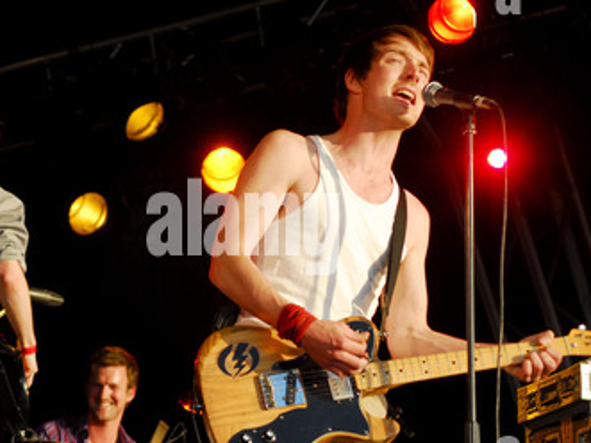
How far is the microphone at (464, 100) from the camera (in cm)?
371.9
